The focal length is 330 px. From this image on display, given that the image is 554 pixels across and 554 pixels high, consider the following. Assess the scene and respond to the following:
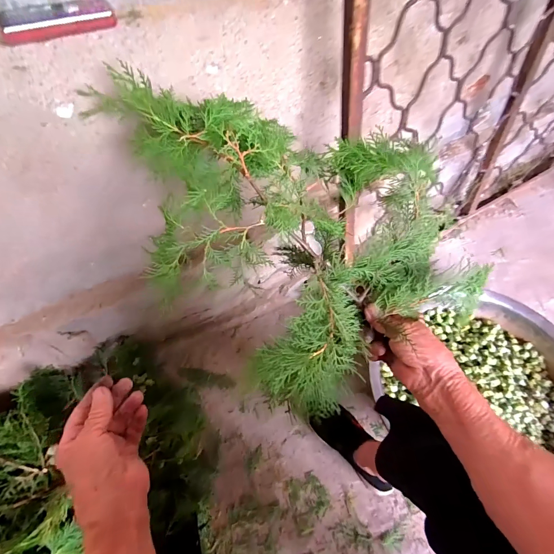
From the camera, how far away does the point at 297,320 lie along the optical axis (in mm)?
325

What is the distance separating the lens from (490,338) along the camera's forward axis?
0.764 meters

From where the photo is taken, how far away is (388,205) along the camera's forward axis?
0.407 meters

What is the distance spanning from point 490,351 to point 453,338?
8.1 cm

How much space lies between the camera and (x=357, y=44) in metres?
0.473

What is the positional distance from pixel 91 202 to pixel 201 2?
0.342m

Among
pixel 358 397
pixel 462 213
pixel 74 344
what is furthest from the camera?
pixel 462 213

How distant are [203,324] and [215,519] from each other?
0.417 metres

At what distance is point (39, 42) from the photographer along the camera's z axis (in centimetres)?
38.2

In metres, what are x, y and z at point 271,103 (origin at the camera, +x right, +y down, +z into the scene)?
(-0.010, -0.308, 0.580)

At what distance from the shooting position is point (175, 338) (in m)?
0.825

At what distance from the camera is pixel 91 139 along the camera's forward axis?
1.581 ft

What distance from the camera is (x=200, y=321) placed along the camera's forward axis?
0.838m

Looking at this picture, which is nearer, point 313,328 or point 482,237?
point 313,328

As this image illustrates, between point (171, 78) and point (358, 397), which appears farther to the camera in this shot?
point (358, 397)

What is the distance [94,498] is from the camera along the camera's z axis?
268mm

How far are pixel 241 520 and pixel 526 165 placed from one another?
136.9 cm

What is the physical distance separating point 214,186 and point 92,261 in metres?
0.334

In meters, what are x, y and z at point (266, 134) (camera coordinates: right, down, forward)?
(-0.015, -0.198, 0.454)

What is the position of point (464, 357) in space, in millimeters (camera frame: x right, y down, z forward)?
(408, 175, 712)

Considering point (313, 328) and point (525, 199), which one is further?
point (525, 199)

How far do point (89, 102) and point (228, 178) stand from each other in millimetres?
212

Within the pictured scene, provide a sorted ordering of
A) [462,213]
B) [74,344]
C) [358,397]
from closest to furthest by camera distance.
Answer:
1. [74,344]
2. [358,397]
3. [462,213]
